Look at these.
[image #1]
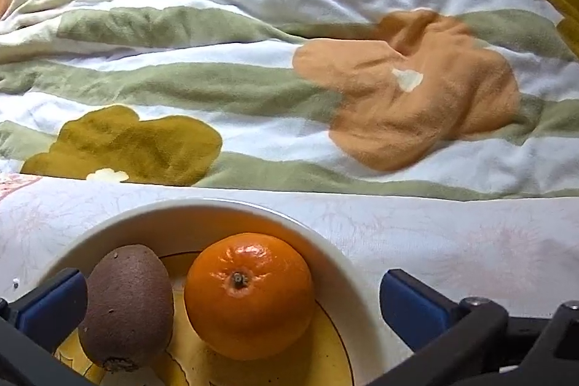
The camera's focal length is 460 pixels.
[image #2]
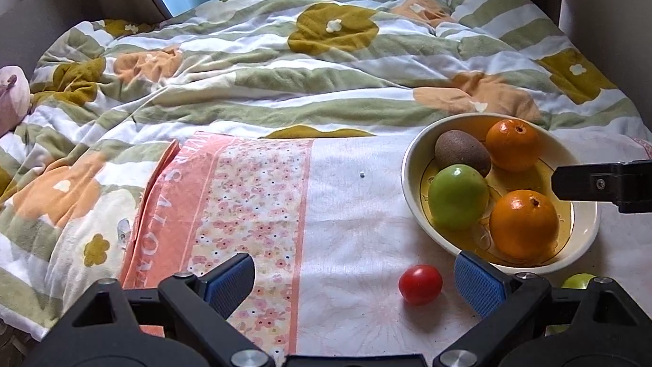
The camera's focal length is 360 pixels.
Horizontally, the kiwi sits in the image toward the right.
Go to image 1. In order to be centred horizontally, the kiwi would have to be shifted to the right.
